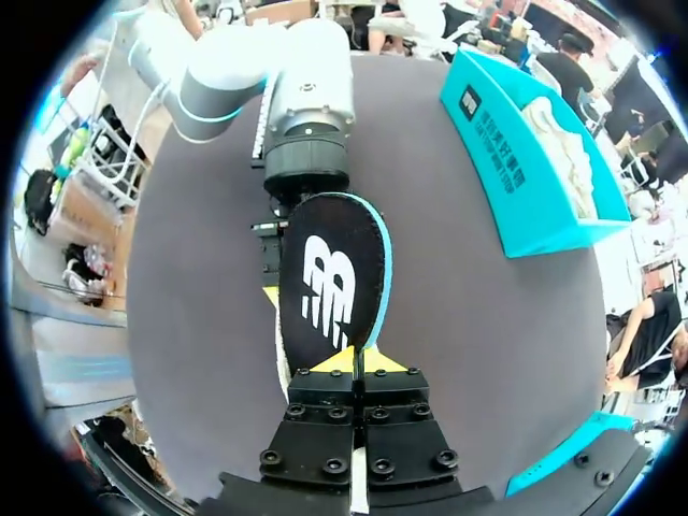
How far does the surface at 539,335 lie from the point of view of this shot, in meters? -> 0.258
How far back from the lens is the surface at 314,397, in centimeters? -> 7.4
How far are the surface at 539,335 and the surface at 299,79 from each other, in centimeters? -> 46.1
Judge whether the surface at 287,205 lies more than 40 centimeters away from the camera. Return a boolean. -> false
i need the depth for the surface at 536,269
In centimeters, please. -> 28.4
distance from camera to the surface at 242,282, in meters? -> 0.259
